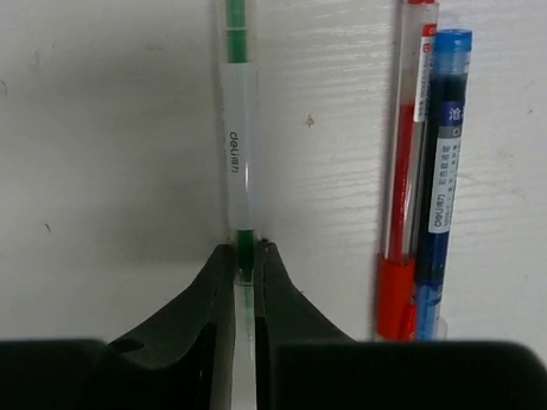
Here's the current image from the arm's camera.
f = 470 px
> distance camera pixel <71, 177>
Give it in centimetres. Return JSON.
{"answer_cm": 13.8}
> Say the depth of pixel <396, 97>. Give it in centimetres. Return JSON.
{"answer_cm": 13.0}
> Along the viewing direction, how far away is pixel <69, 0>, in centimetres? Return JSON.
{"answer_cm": 11.7}
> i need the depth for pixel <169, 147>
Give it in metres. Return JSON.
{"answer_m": 0.136}
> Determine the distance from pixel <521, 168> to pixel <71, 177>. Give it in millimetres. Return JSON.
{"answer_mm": 137}
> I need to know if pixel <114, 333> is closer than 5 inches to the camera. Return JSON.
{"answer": false}
